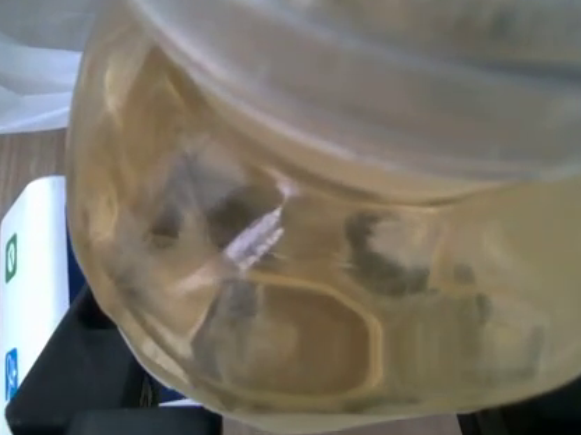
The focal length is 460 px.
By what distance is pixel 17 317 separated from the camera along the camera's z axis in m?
0.151

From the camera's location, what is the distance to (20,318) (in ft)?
0.491

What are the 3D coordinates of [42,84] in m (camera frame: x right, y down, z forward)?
(-0.118, -0.064, 0.206)

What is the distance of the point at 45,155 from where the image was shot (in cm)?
21.5

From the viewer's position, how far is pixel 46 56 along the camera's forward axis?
0.220 m

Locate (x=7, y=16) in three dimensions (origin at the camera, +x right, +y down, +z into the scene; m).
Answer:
(-0.150, -0.108, 0.226)

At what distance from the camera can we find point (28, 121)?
175 millimetres

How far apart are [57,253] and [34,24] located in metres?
0.159

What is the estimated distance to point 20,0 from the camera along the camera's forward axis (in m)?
0.236

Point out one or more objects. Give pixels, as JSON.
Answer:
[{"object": "scanner", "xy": [43, 326]}, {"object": "bottle", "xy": [365, 214]}]

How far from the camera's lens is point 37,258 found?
15.0 centimetres

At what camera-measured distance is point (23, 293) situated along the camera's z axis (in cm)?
15.2
